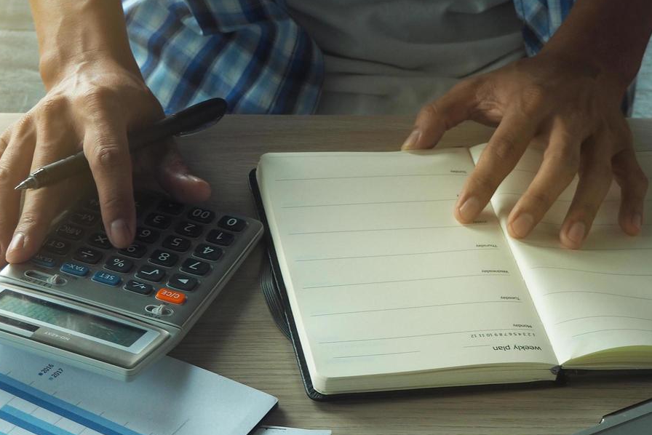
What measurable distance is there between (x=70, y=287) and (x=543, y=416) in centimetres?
30

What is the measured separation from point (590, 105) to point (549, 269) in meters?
0.20

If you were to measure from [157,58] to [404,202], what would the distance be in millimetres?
420

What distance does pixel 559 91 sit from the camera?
2.43ft

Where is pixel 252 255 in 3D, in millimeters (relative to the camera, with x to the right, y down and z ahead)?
(-53, 28, 628)

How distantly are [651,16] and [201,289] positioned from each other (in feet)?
1.79

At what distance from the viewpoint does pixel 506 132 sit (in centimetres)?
69

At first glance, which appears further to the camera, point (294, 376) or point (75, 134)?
point (75, 134)

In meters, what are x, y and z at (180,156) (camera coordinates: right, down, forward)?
(-0.12, -0.05, 0.70)

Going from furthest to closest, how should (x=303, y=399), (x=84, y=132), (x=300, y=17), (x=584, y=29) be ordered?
1. (x=300, y=17)
2. (x=584, y=29)
3. (x=84, y=132)
4. (x=303, y=399)

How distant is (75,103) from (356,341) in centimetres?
31

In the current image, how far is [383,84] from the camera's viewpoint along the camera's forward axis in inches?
37.1

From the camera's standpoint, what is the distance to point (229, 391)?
20.0 inches

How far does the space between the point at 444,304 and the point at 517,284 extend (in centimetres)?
6

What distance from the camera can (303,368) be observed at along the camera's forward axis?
530mm

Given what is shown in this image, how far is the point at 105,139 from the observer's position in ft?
2.09

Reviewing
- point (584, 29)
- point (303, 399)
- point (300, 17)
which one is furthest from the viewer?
point (300, 17)

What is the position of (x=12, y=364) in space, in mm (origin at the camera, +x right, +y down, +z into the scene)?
(-189, 89, 517)

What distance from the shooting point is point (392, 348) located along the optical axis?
53 centimetres

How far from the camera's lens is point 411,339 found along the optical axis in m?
0.54

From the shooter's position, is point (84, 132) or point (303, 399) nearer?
point (303, 399)

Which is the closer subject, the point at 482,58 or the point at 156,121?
the point at 156,121

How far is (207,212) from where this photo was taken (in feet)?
2.07
